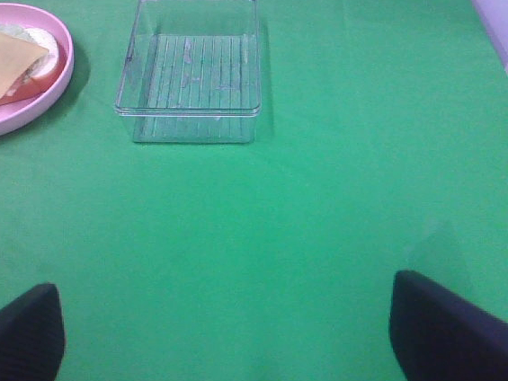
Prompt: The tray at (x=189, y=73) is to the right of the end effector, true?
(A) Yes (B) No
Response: B

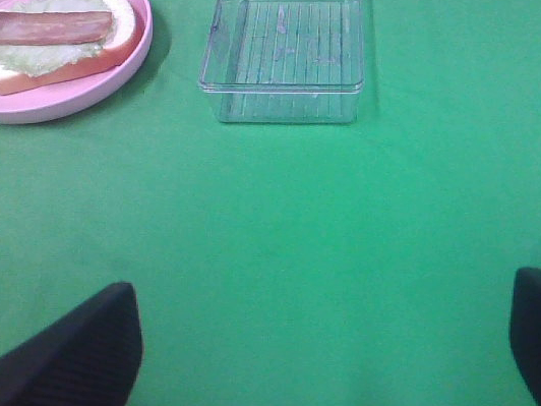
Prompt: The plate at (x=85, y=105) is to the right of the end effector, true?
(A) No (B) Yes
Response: A

